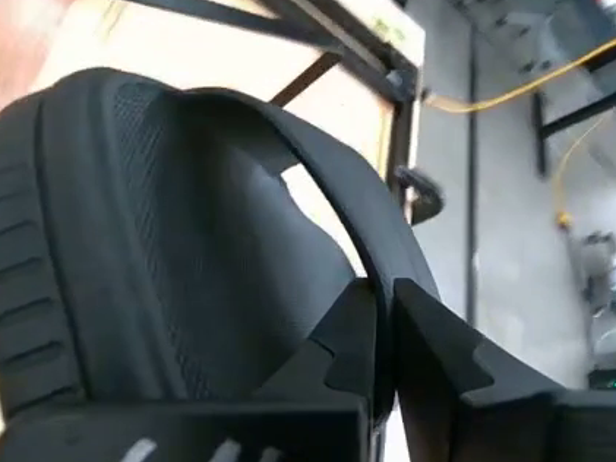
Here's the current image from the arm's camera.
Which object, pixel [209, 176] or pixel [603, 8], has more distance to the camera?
Pixel [603, 8]
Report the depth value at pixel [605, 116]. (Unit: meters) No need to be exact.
4.1 metres
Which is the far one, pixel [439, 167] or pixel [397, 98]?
Pixel [439, 167]
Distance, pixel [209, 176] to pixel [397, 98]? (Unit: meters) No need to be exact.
0.5 metres
